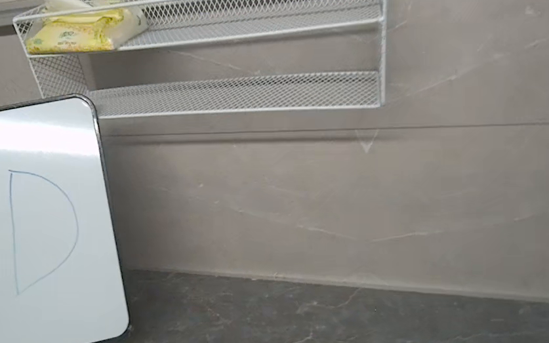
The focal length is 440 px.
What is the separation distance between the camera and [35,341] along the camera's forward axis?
0.51 meters

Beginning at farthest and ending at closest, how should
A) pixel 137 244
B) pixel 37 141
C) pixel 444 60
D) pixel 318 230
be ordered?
pixel 137 244
pixel 318 230
pixel 444 60
pixel 37 141

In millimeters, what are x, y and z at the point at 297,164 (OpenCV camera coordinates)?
(29, -8, 650)

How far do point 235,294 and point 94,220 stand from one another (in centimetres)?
25.2

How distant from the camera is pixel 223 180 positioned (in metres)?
0.68

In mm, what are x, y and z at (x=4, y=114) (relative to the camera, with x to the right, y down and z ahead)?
(-336, -66, 517)

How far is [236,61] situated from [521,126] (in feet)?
1.20

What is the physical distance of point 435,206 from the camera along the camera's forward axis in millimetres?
637

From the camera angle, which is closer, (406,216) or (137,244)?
(406,216)

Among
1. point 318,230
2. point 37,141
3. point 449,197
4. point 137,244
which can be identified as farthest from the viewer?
point 137,244

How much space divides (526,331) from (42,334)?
60.4 centimetres

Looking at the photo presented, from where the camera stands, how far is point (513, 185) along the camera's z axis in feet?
1.99

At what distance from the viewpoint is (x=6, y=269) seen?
1.669ft

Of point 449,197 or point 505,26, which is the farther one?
point 449,197

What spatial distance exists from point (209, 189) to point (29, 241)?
0.27 m

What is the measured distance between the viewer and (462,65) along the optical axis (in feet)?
1.85

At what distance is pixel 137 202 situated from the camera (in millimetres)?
726

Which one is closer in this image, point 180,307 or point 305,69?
point 305,69

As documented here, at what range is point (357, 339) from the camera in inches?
23.04

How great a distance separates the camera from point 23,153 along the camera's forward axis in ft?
1.70

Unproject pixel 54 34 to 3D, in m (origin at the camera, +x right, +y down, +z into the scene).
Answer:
(-0.265, -0.153, 0.508)

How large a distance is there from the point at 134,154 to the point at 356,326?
0.41 metres

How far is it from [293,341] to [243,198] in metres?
0.21
